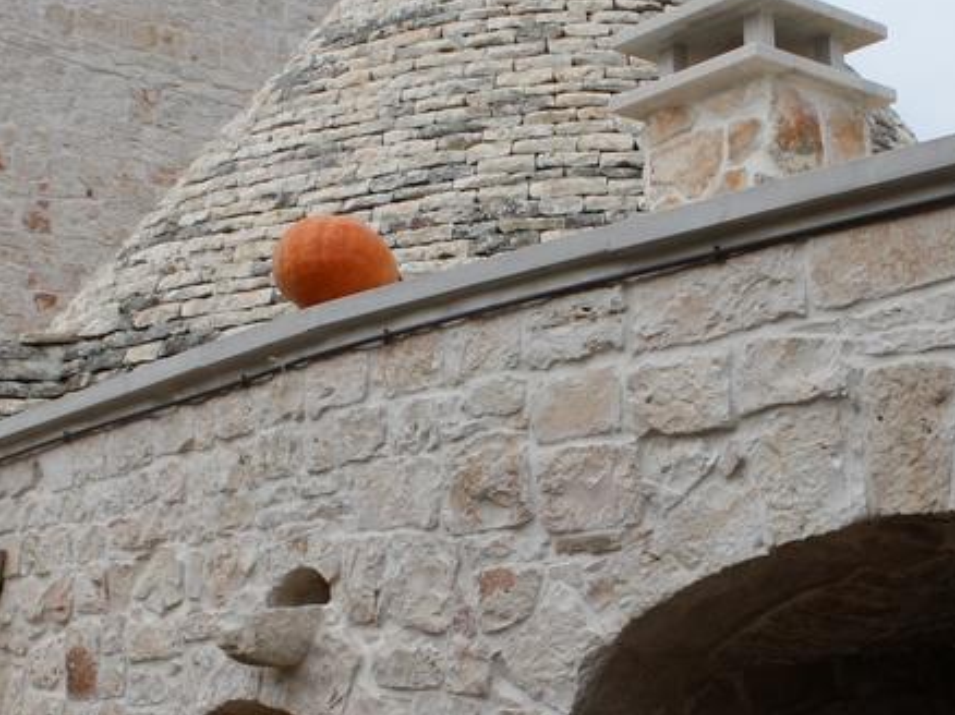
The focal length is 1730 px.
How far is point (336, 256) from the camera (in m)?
5.38
